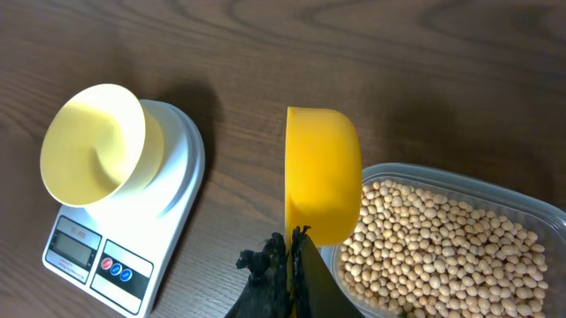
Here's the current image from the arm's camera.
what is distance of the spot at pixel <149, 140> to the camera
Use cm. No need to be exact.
I'd estimate 27 centimeters.
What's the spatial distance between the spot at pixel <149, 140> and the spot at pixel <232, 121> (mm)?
Looks like 96 millimeters.
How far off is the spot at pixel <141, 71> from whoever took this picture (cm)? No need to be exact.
Maybe 38 centimeters.
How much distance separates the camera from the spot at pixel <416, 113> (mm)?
The depth is 284 millimeters.
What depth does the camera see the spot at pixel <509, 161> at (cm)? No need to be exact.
Estimated at 25 centimeters.
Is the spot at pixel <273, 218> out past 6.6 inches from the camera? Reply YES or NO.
YES.
